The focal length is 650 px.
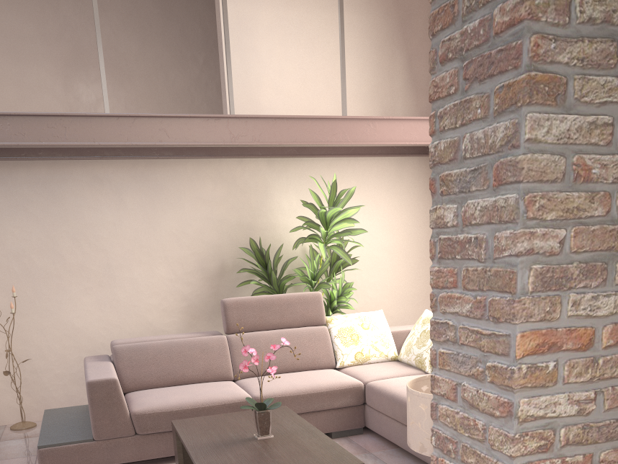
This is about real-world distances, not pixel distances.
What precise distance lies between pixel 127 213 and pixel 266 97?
61.0 inches

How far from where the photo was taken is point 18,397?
16.4 ft

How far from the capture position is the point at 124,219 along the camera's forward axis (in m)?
5.46

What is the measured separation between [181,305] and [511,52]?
4.45 metres

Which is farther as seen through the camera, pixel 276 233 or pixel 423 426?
pixel 276 233

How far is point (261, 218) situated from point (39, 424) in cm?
252

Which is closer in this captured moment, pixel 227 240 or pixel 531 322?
pixel 531 322

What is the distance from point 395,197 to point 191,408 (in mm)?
3098

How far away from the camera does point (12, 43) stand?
6.97m

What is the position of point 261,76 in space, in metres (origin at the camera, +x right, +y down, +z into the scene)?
(-0.40, -1.25, 5.98)

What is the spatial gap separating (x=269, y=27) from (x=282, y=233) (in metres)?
1.66

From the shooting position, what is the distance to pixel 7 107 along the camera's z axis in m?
6.92

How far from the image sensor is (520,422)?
4.84 ft

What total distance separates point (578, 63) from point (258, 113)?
4590mm

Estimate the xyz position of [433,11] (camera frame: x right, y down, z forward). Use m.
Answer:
(0.31, -0.53, 1.83)

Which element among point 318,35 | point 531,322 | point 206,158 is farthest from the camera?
point 318,35

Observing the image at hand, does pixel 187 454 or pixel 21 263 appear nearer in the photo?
pixel 187 454

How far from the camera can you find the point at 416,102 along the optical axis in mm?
6456

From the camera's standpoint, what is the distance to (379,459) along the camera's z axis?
380cm

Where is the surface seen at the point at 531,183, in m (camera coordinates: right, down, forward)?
(0.48, -0.10, 1.49)

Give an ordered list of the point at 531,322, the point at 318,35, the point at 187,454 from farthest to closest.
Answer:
the point at 318,35
the point at 187,454
the point at 531,322

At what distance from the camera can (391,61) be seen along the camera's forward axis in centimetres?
638

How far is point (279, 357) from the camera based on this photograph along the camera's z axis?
471 centimetres
